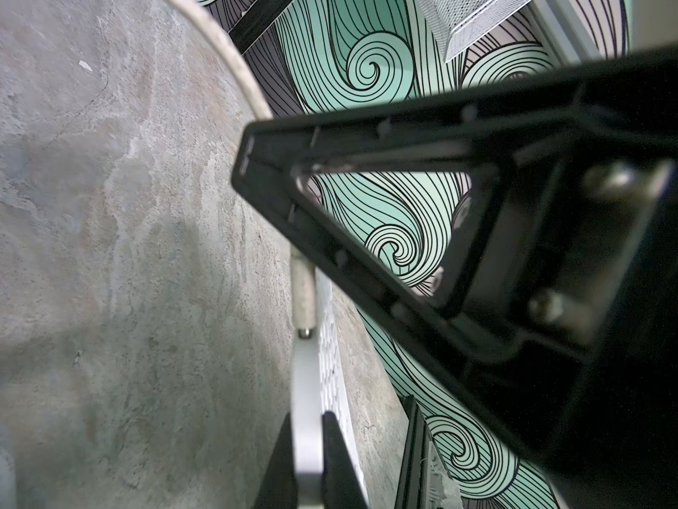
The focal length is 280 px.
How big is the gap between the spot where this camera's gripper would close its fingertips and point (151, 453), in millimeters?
103

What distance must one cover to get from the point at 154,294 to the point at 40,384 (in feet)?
0.231

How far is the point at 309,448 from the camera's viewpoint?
0.224ft

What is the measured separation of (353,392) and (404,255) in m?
0.255

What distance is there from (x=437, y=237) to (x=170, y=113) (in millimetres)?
423

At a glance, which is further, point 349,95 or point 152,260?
point 349,95

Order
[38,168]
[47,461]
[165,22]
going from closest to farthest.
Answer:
[47,461], [38,168], [165,22]

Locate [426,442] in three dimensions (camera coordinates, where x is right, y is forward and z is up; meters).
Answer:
(0.145, 0.491, -0.295)

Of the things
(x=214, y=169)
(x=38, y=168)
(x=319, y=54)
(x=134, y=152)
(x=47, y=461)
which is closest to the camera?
(x=47, y=461)

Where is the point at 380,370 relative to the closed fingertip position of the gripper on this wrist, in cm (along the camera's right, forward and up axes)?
(7.2, 35.5, -11.7)

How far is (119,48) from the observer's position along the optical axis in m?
0.245

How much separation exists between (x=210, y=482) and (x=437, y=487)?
1.342 ft

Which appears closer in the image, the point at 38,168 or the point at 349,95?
the point at 38,168

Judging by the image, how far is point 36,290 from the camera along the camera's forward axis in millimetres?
121

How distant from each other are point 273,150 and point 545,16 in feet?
1.749

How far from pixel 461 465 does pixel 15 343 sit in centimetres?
63.1

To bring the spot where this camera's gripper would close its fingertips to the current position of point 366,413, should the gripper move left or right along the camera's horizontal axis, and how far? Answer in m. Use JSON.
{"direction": "right", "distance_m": 0.042}

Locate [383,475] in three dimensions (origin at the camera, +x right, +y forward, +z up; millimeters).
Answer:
(48, 322, -231)

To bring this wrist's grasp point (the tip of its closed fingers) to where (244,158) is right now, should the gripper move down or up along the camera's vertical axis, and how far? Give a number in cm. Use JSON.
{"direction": "up", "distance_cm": 7.2}

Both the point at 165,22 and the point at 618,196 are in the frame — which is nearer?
the point at 618,196

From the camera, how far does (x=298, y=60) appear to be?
0.549 metres

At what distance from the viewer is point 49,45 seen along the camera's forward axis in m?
0.183

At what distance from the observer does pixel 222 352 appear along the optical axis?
7.89 inches

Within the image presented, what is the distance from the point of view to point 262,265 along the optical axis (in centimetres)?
29.4

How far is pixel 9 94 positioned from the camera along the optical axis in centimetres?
14.7

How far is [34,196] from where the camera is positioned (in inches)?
5.37

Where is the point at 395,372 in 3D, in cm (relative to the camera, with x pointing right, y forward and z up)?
(10.3, 54.2, -20.6)
